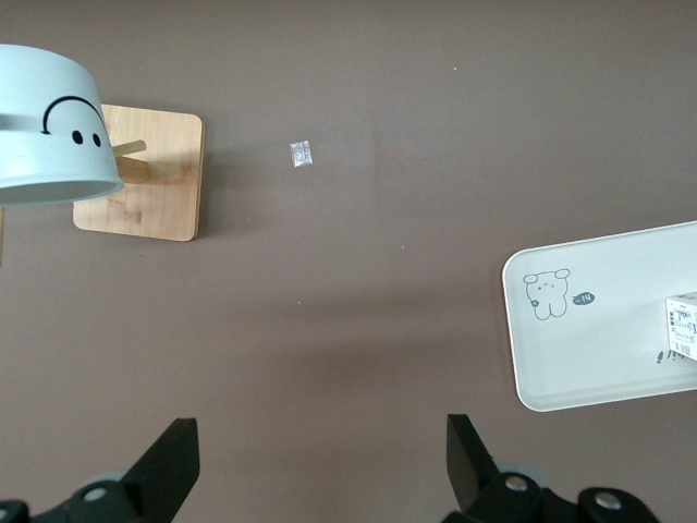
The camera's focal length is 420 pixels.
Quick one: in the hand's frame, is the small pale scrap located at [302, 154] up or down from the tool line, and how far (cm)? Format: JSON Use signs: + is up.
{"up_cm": 17.0}
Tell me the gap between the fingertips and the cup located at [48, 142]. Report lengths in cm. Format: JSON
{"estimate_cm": 24.8}
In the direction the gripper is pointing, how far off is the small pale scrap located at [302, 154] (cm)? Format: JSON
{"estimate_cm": 38.3}
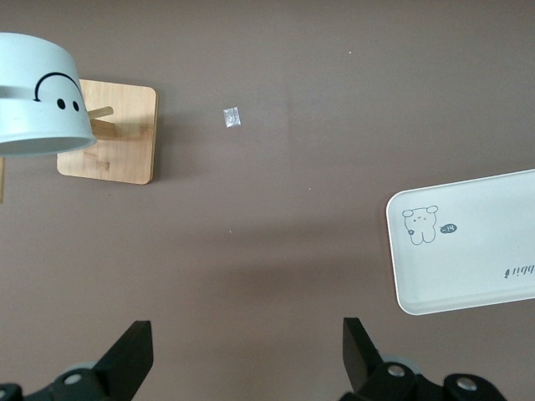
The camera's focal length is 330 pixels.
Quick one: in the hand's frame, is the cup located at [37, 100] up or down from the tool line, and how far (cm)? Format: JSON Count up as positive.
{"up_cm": 13.8}
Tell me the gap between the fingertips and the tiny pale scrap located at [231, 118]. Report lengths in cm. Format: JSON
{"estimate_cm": 42.3}
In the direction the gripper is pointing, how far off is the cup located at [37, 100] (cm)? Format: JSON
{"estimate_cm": 11.1}
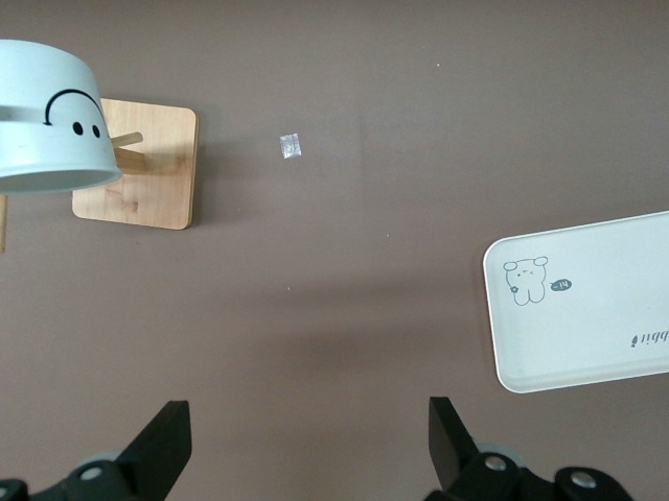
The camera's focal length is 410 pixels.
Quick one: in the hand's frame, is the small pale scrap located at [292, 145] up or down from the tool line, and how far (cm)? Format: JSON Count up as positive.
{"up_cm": 17.3}
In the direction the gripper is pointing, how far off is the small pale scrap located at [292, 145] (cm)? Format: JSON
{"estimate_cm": 38.4}
